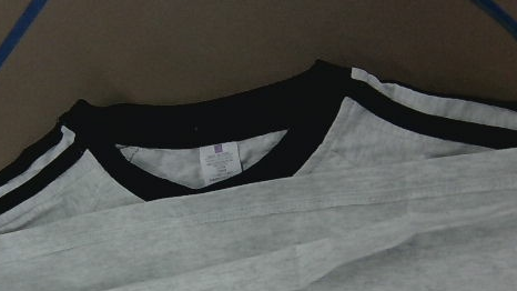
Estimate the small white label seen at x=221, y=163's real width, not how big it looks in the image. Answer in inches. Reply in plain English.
The width of the small white label seen at x=221, y=163 is 1.0 inches.
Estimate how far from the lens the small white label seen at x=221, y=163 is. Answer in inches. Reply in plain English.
Relative to the camera, the small white label seen at x=221, y=163 sits at a depth of 13.1 inches.
